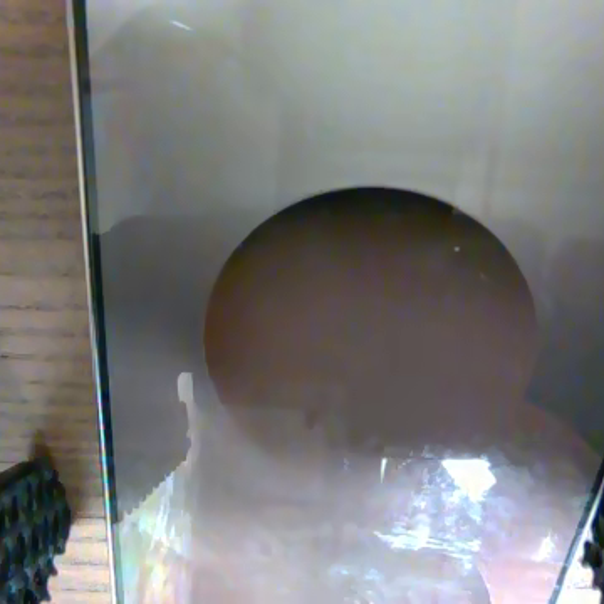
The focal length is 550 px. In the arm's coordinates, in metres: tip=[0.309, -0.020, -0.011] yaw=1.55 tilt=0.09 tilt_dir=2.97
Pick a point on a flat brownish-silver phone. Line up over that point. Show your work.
Flat brownish-silver phone: at (364, 252)
Going straight down, the gripper lands at: (329, 495)
Offset right in the picture ≈ 0.005 m
Offset up in the picture ≈ 0.045 m
Picture right, in the arm's axes = (cos(yaw), sin(yaw)) = (cos(1.55), sin(1.55)) = (0.021, 1.000)
Picture up, in the arm's axes = (-sin(yaw), cos(yaw)) = (-1.000, 0.021)
Move = offset right × picture right + offset up × picture up = 0.005 × (0.021, 1.000) + 0.045 × (-1.000, 0.021) = (-0.045, 0.006) m
Goal = tip + move = (0.309, -0.020) + (-0.045, 0.006) = (0.264, -0.014) m
Distance to move = √((-0.045)² + 0.006²) = 0.045 m
Lined up already (within 0.02 m)? 0.045 ≥ 0.02, so no
